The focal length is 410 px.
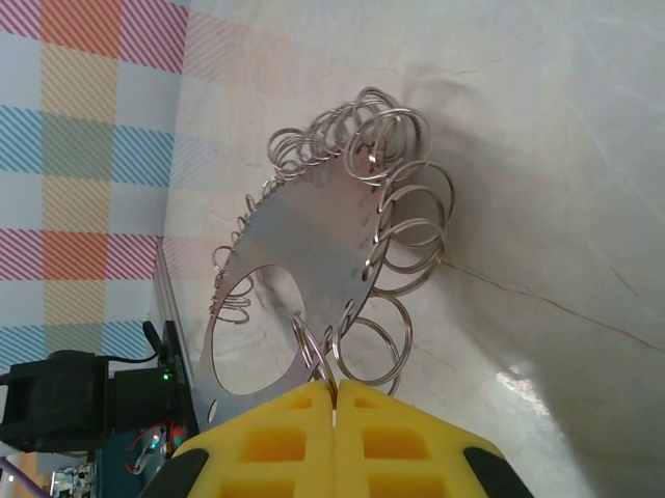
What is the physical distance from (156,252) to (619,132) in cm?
70.3

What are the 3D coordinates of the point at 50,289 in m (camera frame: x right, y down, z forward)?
(-0.442, 0.063, 0.646)

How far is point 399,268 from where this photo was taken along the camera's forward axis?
13.1cm

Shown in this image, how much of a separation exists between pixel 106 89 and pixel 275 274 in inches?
19.45

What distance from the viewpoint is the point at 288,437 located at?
71mm

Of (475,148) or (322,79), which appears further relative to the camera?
(322,79)

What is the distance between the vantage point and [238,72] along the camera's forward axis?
306mm

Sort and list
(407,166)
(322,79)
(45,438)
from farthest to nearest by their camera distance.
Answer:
(45,438), (322,79), (407,166)

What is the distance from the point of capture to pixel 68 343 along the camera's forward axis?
0.70 m

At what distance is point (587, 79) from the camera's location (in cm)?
8.4

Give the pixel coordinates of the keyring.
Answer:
[307, 228]

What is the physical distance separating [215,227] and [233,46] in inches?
5.79

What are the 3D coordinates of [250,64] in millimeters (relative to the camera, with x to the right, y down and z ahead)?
(-53, -128, 281)

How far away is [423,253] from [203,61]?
39.0 centimetres

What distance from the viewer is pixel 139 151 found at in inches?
24.14

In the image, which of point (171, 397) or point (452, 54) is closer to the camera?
point (452, 54)

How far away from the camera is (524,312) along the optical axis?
0.311 ft

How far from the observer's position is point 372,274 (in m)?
0.10
